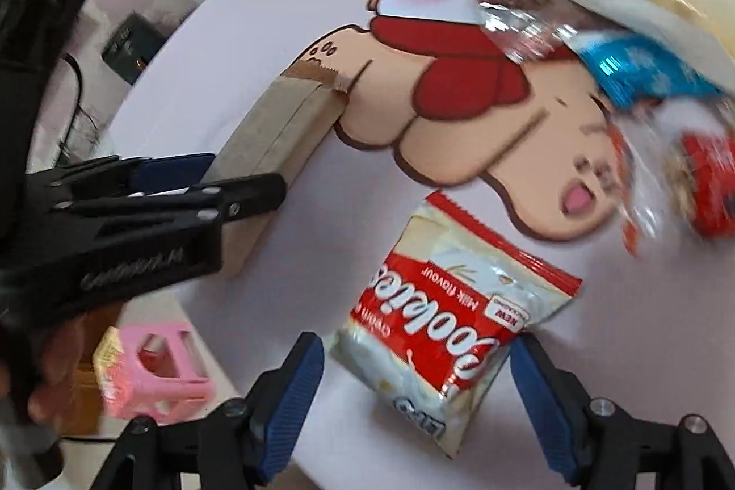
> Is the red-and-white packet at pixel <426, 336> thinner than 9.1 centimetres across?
Yes
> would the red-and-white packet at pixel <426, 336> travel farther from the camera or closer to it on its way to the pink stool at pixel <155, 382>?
Farther
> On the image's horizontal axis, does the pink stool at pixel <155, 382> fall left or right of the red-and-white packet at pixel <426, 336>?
Left
